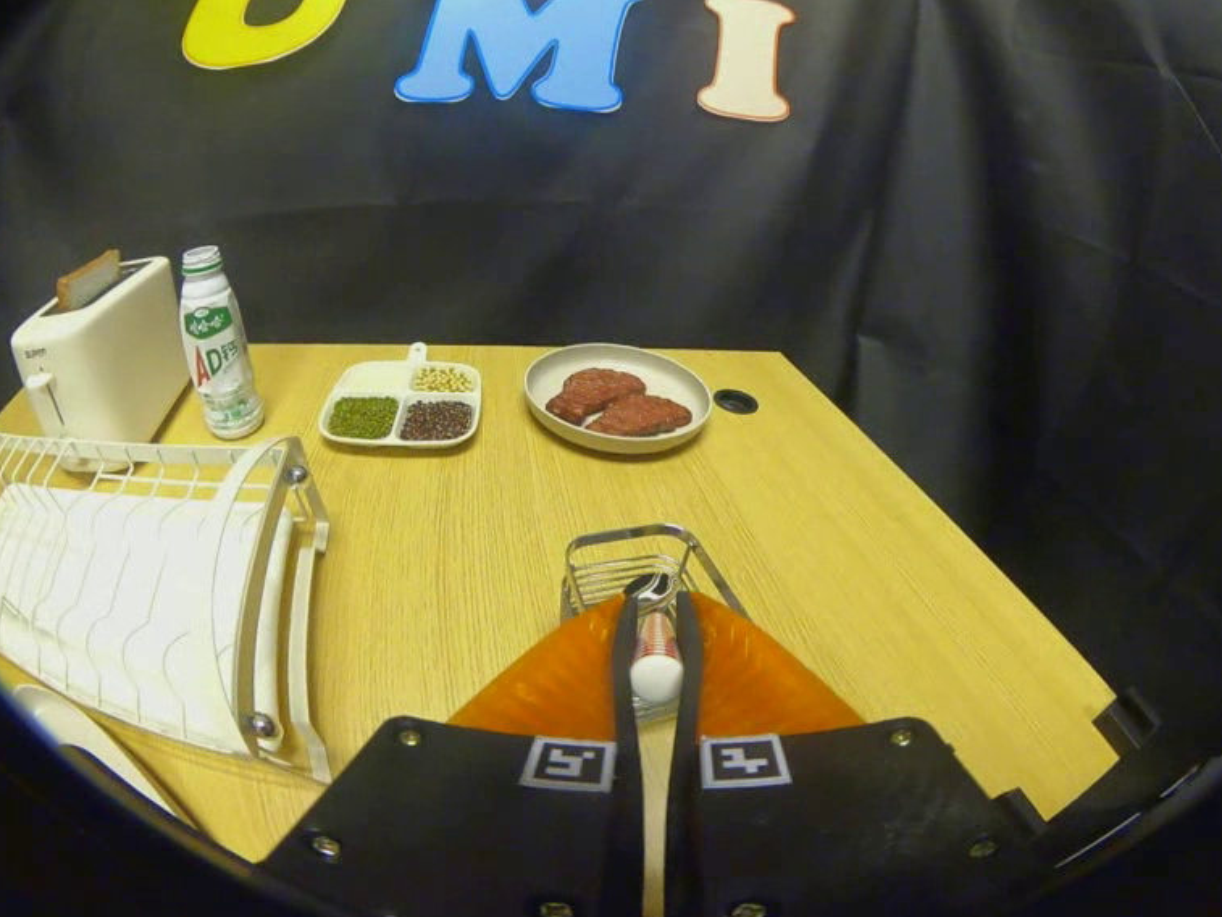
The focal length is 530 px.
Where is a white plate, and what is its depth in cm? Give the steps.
Location: (670, 378)
Edge pixels: (524, 380), (708, 417)
Size in the image = √((708 − 524)² + (417 − 380)²) = 188 px
Physical size ≈ 19.9 cm
Depth = focal length × physical size / size in the image = 530 × 19.9 / 188 = 56.1 cm
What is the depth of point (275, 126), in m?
0.502
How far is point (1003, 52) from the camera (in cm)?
62.3
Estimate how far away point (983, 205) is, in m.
0.771
